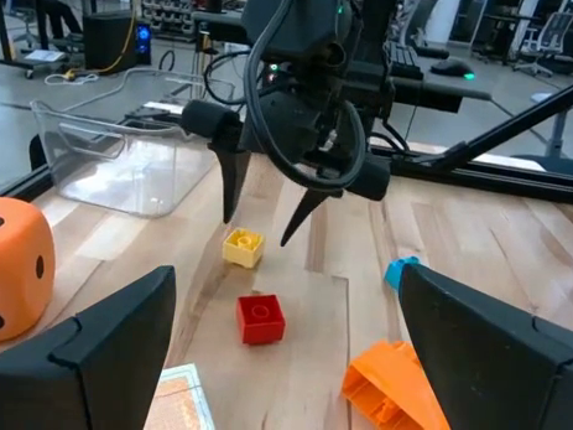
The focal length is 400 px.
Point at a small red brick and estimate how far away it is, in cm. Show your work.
Location: (260, 319)
Opposite edges: (258, 295), (263, 343)
Span in pixels = sqrt((263 - 258)**2 + (343 - 295)**2) = 48 px
Actual span ~ 3.7 cm
Depth = focal length * actual span / span in pixels = 400 * 3.7 / 48 = 30.8 cm
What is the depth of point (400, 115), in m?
0.997
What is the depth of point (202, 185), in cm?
52.5
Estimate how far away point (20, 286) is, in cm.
27.1
